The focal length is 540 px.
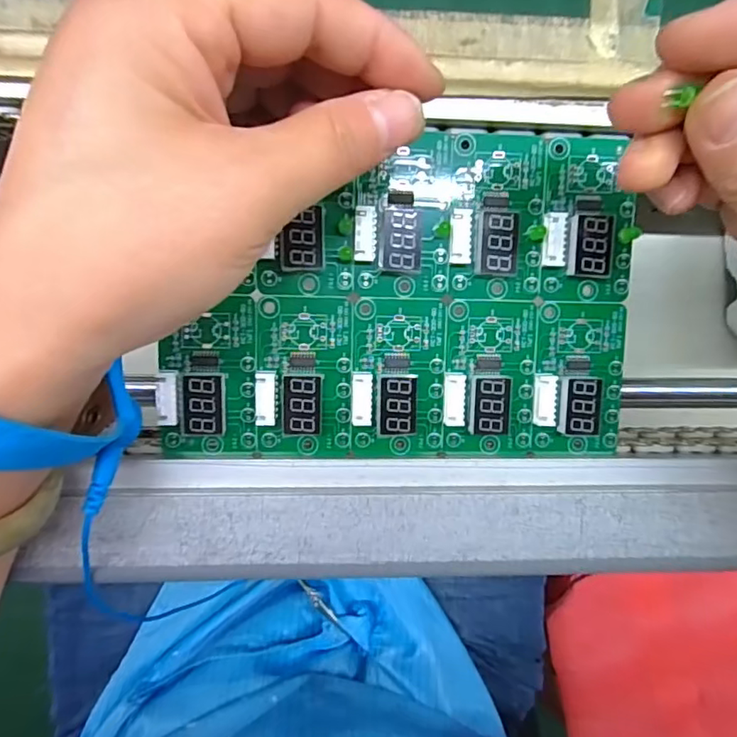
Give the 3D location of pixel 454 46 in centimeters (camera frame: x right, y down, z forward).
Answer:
(2.9, -11.1, 18.7)

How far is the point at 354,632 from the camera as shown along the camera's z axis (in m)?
0.364

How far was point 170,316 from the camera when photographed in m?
0.132

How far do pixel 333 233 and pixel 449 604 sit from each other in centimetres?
30.2

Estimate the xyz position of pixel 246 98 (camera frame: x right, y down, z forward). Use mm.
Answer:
(-38, -85, 171)

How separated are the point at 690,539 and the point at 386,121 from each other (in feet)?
0.657

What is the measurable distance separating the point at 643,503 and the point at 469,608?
21.9 cm

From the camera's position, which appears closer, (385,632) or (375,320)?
(375,320)

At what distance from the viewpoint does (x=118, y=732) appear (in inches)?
13.51

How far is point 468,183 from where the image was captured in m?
0.208

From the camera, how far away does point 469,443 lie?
221mm

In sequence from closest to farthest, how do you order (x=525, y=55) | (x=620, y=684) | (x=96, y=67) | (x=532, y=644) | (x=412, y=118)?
1. (x=96, y=67)
2. (x=412, y=118)
3. (x=525, y=55)
4. (x=532, y=644)
5. (x=620, y=684)

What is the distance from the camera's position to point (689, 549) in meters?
0.222

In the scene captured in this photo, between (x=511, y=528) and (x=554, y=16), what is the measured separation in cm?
18.8

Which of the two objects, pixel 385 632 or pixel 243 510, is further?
pixel 385 632

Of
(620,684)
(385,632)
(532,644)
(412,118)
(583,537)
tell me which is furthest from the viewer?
(620,684)

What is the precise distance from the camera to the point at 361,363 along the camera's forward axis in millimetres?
213

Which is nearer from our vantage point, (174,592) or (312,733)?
(312,733)

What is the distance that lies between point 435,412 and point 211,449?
9.0 cm

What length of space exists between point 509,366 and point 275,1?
14.8 cm

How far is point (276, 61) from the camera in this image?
133 mm

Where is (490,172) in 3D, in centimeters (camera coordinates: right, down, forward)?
(4.7, -7.5, 20.9)

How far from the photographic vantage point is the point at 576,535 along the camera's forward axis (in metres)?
0.217
